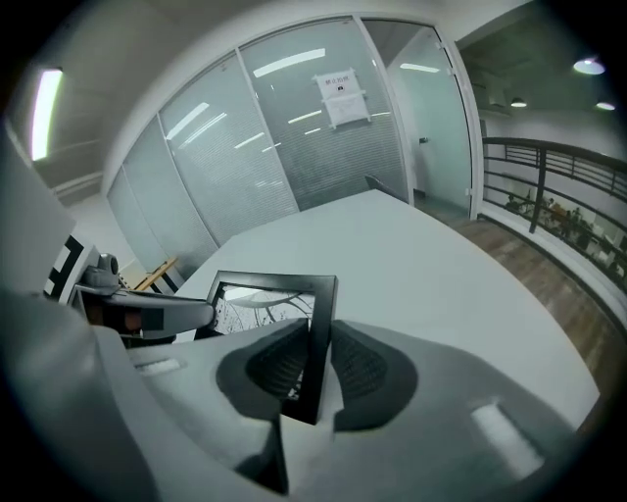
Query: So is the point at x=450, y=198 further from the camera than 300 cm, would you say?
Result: No
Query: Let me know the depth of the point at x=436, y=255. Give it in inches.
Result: 10.5 in
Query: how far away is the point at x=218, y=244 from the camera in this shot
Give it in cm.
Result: 167.4 cm
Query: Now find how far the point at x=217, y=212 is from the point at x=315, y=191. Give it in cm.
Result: 110.6 cm
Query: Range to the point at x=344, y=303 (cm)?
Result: 26.3 cm
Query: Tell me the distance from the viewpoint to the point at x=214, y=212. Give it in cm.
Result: 146.3 cm
